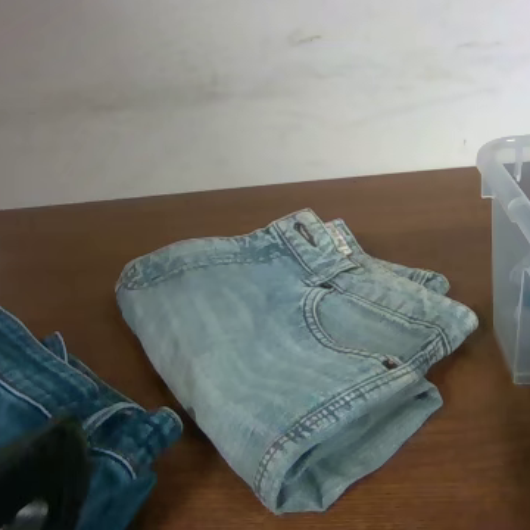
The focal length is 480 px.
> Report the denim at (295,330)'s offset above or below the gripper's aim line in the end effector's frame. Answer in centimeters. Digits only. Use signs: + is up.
-11.5
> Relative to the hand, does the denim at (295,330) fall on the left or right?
left
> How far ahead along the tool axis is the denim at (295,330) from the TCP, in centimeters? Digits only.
21.0
